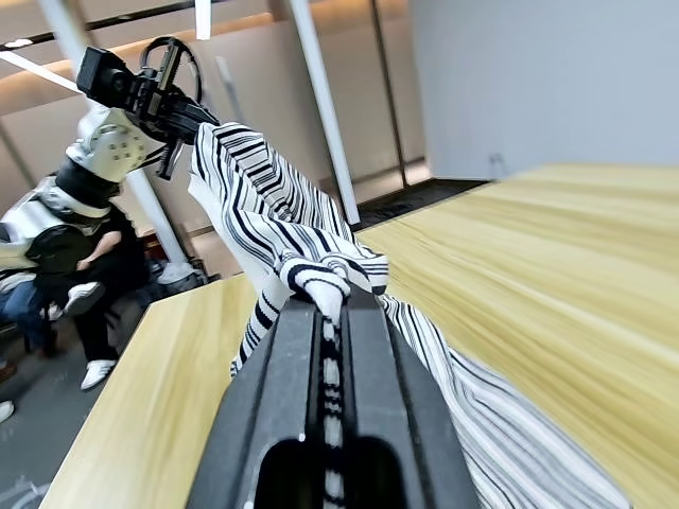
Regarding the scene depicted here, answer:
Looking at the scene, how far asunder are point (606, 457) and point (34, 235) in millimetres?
575

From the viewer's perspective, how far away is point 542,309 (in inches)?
15.65

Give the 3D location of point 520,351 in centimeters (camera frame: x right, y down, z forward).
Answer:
(19.4, 8.4, 34.6)

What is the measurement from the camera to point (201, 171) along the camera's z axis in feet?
0.595

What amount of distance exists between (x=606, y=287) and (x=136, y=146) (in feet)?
1.942

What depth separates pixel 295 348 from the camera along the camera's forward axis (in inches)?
2.66

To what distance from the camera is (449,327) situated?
410mm

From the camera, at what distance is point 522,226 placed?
0.624 meters

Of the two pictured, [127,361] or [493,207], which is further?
[493,207]

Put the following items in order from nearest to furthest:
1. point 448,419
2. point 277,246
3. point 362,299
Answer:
point 448,419
point 362,299
point 277,246

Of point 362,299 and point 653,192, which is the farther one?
point 653,192

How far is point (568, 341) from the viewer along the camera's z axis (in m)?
0.340

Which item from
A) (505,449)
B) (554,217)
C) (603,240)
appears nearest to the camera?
(505,449)

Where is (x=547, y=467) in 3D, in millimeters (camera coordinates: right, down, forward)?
(147, 137, 226)

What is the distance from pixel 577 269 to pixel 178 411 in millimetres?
562

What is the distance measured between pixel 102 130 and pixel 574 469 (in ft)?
1.737

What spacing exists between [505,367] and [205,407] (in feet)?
1.126

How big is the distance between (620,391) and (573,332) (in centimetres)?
8.6

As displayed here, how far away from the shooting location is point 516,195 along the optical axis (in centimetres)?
78.6

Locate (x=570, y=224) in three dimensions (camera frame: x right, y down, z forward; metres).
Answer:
(0.418, -0.088, 0.583)

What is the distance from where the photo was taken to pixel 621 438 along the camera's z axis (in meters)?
0.240

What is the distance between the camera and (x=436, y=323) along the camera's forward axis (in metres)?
0.423
